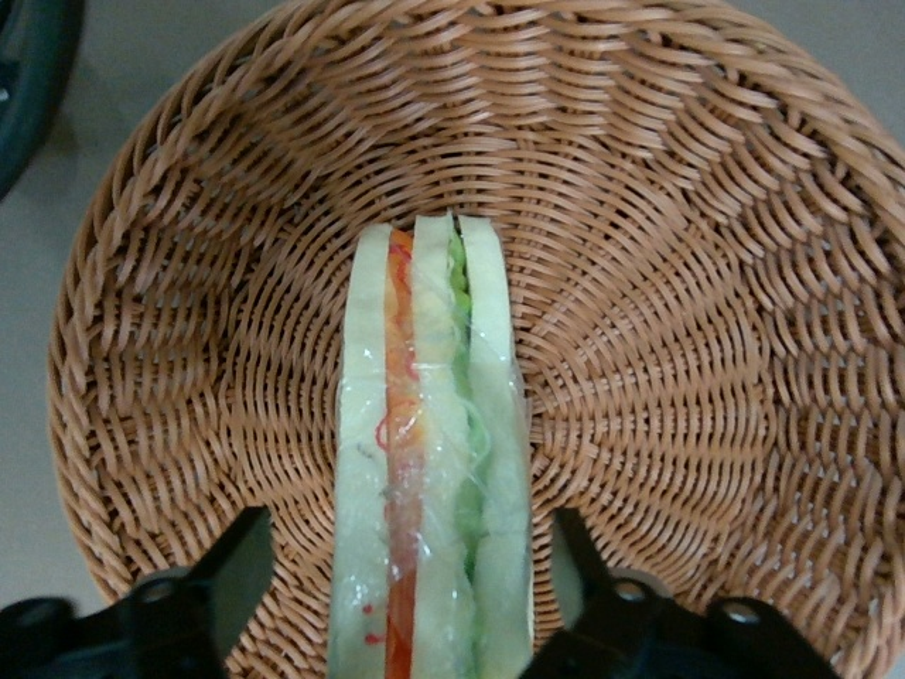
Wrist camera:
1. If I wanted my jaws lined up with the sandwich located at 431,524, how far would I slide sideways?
0.6 centimetres to the right
